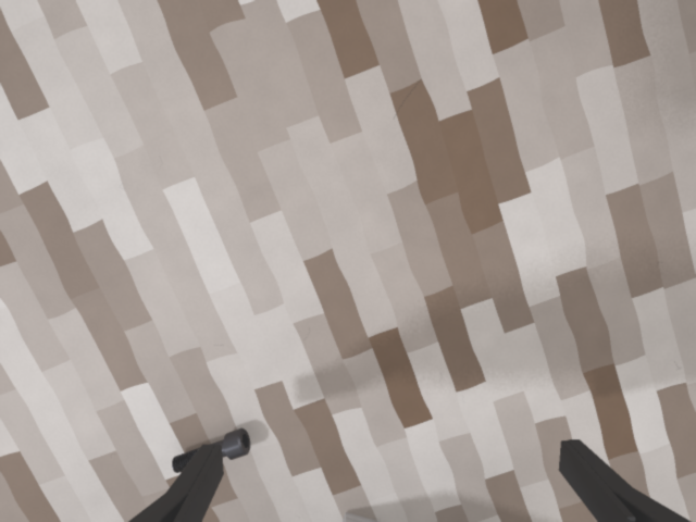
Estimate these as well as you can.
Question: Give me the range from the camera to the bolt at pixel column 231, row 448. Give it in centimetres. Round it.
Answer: 13 centimetres

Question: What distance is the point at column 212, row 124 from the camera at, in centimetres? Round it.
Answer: 12 centimetres

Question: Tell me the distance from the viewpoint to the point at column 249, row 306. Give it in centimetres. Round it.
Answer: 13 centimetres

